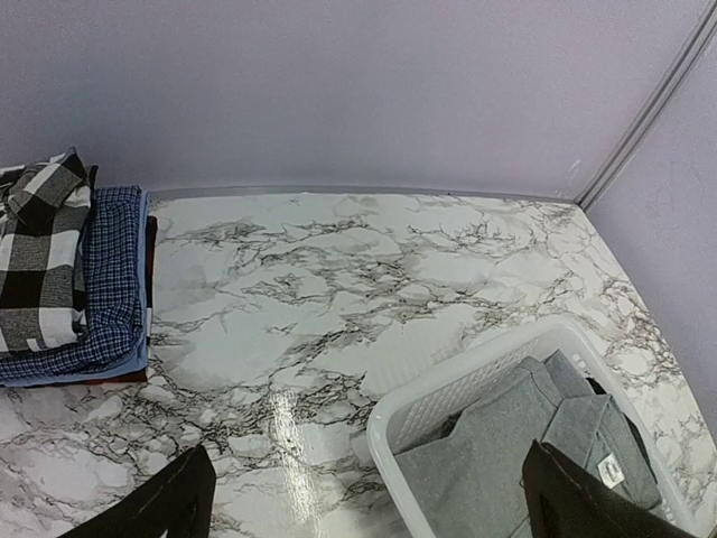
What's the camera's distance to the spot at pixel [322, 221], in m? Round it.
Looks like 0.50 m.
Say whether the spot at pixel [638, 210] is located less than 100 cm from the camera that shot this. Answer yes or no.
yes
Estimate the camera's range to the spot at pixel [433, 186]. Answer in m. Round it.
About 0.64 m from the camera.
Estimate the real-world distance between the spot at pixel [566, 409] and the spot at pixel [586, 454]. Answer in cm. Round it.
5 cm
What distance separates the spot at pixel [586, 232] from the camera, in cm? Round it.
Its depth is about 69 cm.
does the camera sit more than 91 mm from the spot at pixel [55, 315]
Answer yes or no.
yes
